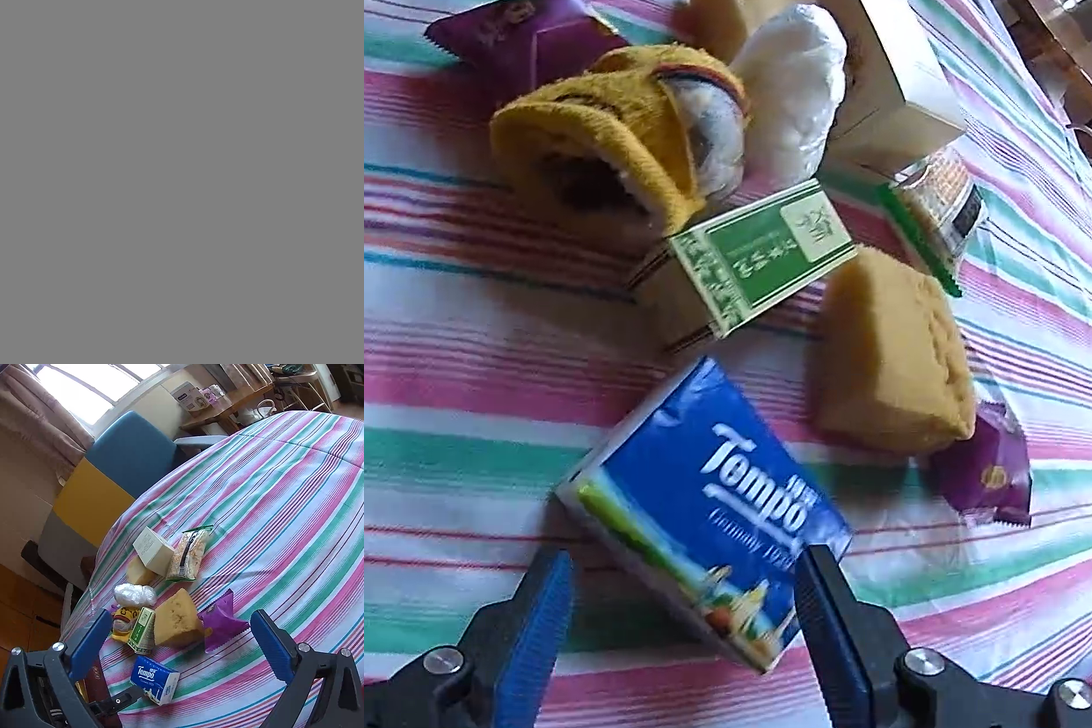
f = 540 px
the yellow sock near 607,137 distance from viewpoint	0.12m
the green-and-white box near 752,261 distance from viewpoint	0.15m
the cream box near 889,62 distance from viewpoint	0.20m
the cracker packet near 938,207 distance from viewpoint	0.23m
